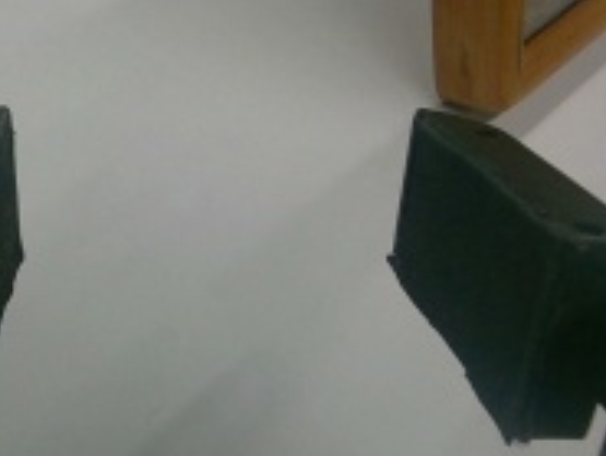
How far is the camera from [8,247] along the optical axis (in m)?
0.099

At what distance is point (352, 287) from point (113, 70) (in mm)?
98

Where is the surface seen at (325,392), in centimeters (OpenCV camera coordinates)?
(0.4, 3.6, 16.3)

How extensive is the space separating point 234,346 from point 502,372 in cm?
8.5

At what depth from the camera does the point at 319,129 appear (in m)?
0.213

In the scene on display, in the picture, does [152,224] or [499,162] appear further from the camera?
[152,224]

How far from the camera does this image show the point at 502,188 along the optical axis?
90 millimetres

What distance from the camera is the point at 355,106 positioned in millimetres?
223

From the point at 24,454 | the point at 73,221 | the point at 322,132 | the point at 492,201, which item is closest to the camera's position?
the point at 492,201

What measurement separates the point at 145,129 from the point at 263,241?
0.160 feet

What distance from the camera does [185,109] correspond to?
0.206 m

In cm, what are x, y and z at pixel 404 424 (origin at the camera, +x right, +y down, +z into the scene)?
(2.1, 4.2, 16.3)

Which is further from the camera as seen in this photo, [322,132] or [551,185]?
[322,132]

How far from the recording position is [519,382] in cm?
8.7

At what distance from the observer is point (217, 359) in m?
0.161

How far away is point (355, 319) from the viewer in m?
0.176

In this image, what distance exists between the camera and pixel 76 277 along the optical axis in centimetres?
16.5

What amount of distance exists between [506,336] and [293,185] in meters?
0.114

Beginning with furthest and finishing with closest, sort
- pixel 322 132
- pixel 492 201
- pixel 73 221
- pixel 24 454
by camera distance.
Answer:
pixel 322 132, pixel 73 221, pixel 24 454, pixel 492 201

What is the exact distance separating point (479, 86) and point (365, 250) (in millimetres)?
60

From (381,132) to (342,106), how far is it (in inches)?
0.58

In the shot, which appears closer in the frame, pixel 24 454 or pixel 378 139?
pixel 24 454

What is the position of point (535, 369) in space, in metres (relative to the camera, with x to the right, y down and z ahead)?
(0.025, 0.015, 0.085)
